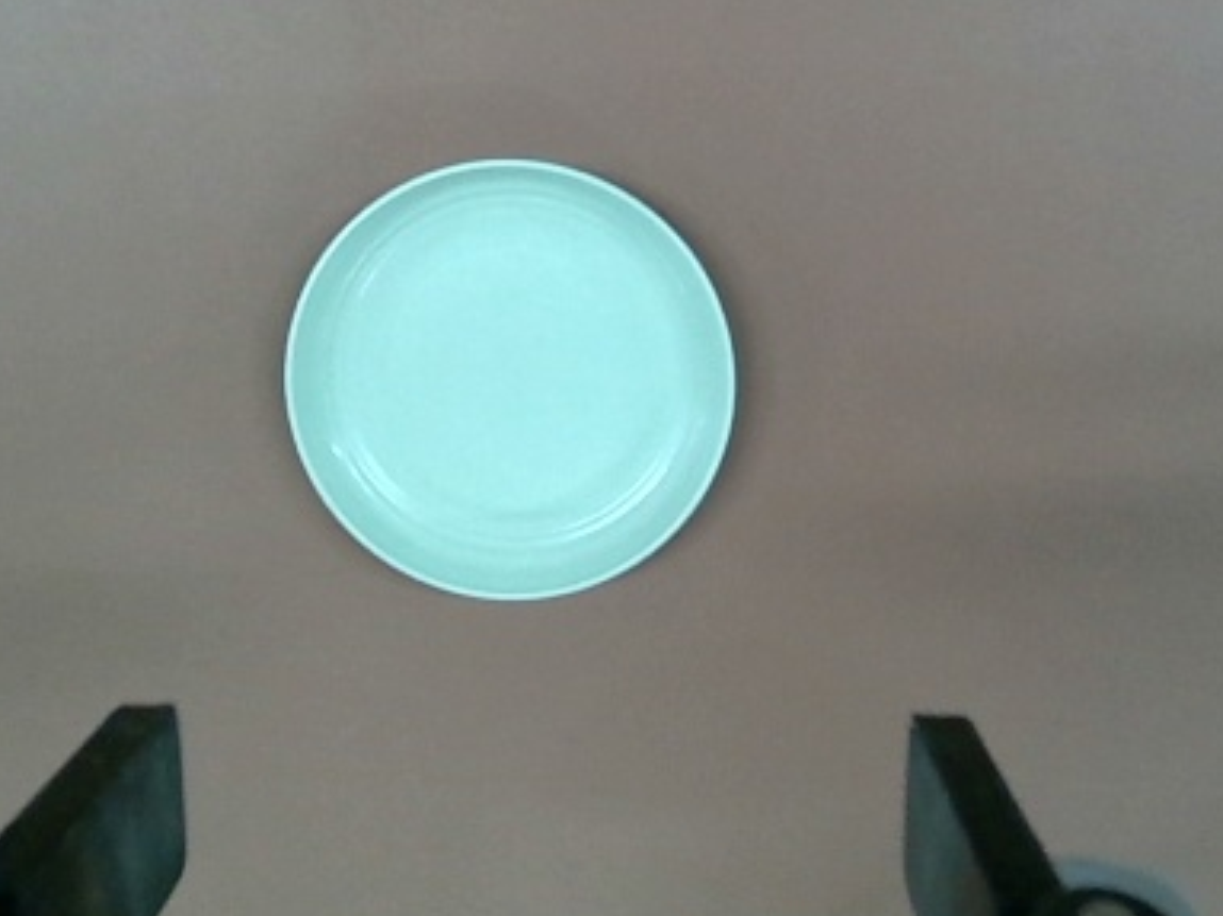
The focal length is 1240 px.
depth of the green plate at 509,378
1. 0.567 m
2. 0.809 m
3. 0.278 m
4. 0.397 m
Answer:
1
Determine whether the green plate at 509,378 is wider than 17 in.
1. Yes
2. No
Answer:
2
